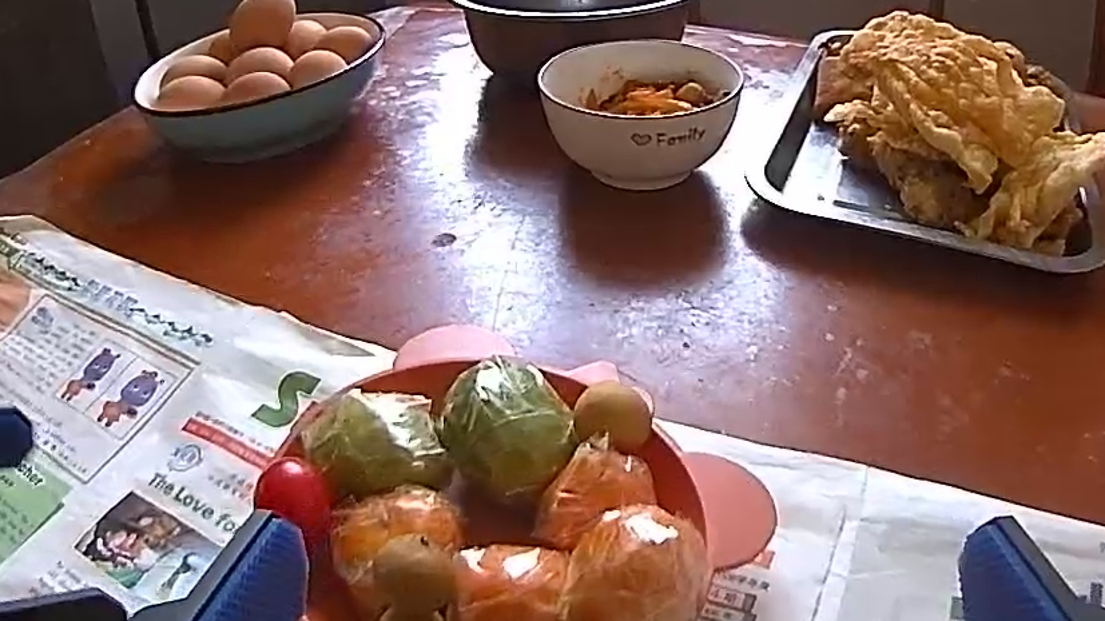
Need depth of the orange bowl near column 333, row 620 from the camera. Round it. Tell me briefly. About 23 centimetres.
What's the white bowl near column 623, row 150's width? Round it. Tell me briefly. roughly 10 centimetres
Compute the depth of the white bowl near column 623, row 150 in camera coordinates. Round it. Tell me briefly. Roughly 42 centimetres.
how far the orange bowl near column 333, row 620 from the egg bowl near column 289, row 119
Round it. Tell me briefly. Around 35 centimetres, point to point.
